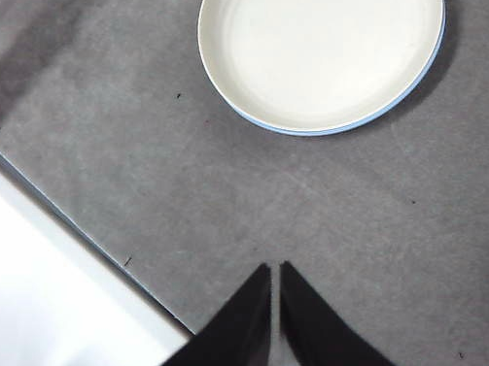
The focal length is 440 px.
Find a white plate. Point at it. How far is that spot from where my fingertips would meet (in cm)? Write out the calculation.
Where the fingertips would meet: at (276, 277), depth: about 12.3 cm
White plate: at (320, 32), depth: about 38.8 cm
Forward = object depth - fingertip depth = 38.8 - 12.3 = 26.5 cm
Right of the fingertips: about 4.1 cm
Down from the fingertips: about -15.4 cm
Distance = sqrt(forward^2 + right^2 + down^2) = sqrt(26.5^2 + 4.1^2 + (-15.4)^2) = 30.9 cm
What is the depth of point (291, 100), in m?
0.374
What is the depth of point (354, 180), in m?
0.345
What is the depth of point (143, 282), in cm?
36.7
